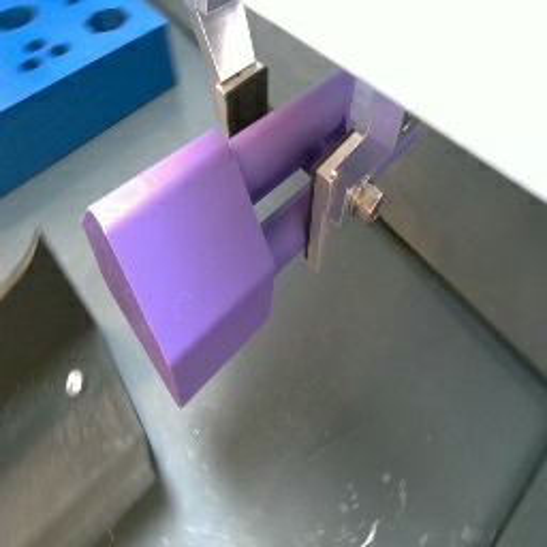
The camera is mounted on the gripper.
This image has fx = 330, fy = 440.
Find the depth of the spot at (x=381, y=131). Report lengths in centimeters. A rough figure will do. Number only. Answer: 10
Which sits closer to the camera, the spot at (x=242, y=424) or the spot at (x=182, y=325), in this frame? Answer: spot at (x=182, y=325)
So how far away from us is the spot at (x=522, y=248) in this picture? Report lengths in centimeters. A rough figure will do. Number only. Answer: 21
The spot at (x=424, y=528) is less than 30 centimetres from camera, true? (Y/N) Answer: Y.
